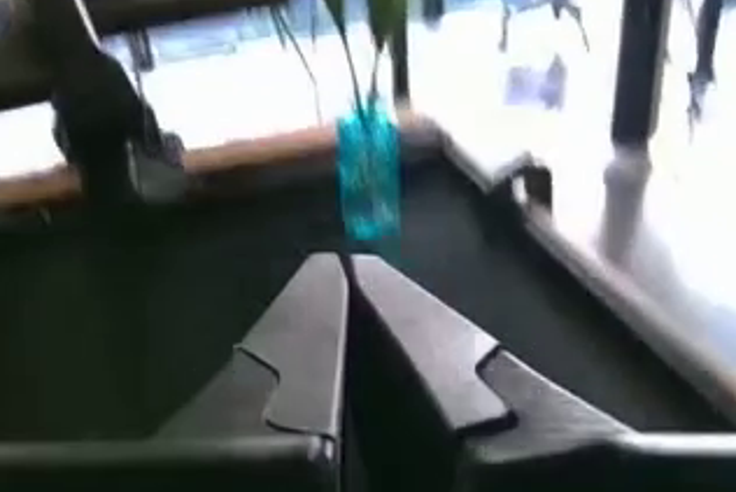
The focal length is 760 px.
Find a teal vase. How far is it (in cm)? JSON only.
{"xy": [366, 129], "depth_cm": 69.0}
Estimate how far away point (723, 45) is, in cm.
362.9
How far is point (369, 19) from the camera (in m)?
0.670
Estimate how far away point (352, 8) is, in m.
0.665
